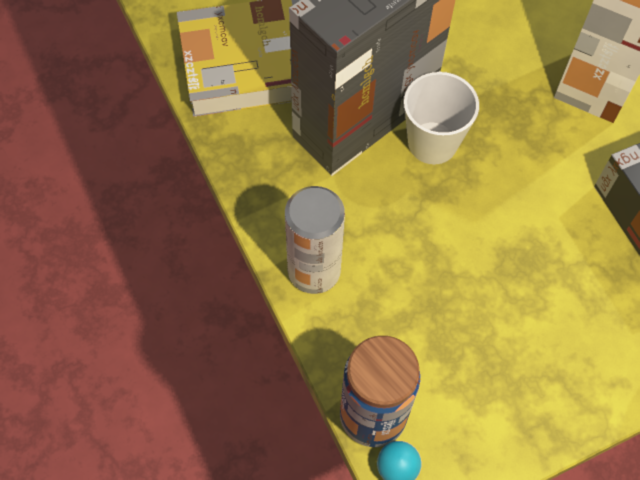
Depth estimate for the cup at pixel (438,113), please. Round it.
103 centimetres

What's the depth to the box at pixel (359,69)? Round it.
87 centimetres

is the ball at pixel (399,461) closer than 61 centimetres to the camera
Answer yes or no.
No

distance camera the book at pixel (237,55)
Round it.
104 centimetres

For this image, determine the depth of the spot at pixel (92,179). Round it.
185 centimetres

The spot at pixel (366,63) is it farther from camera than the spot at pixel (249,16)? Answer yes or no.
No

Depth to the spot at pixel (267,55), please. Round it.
104 centimetres

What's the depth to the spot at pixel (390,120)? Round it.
102 centimetres

